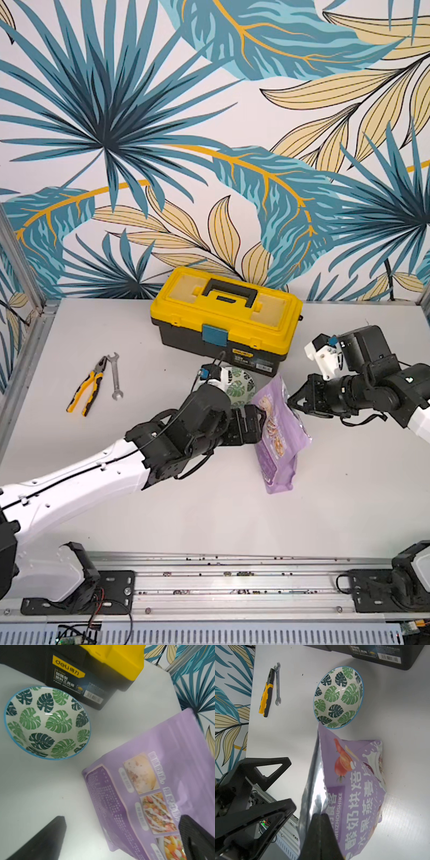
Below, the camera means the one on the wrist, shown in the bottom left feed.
For alignment with the breakfast bowl at (46, 723), the direction of travel is left.
Looking down the gripper's axis, the fingertips are behind the breakfast bowl at (46, 723) by 0.170 meters.
